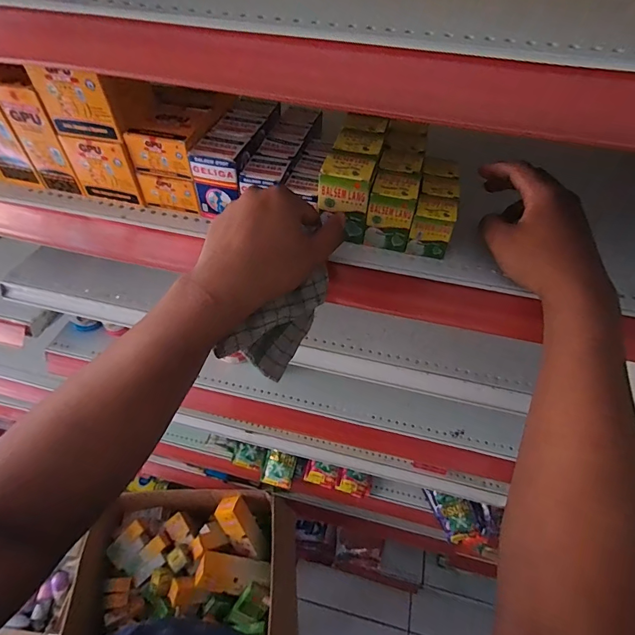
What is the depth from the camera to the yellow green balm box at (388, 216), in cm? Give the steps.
Edges: (397, 172), (382, 249)
True size across the view ≈ 7.5 cm
Size in pixels = √((397 - 382)² + (249 - 172)²) = 78 px
Focal length ≈ 390 px
Distance from the camera = focal length × true size / size in pixels = 390 × 7.5 / 78 = 37.5 cm
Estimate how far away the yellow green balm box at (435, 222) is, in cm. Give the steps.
Edges: (439, 197), (426, 257)
True size across the view ≈ 5.9 cm
Size in pixels = √((439 - 426)² + (257 - 197)²) = 61 px
Distance from the camera = focal length × true size / size in pixels = 390 × 5.9 / 61 = 37.7 cm
